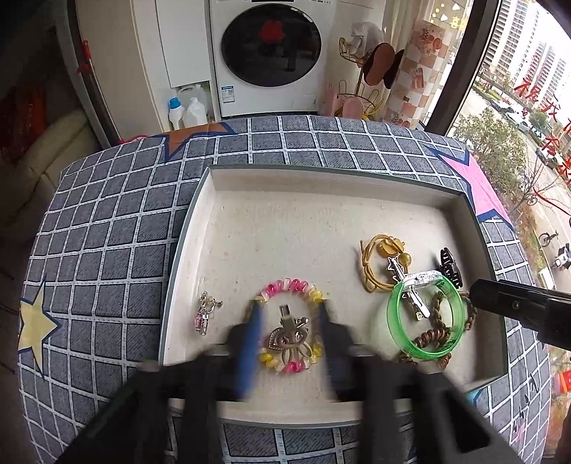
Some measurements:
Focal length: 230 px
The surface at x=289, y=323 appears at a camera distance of 16.4cm.
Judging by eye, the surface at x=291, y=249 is 20.2cm from the camera.
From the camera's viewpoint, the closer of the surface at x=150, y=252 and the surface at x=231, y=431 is the surface at x=231, y=431.
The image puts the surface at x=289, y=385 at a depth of 14.2cm.
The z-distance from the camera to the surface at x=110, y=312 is 16.4cm.
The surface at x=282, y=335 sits 15.8cm from the camera.
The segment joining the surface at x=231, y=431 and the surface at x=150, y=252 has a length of 17.6cm.
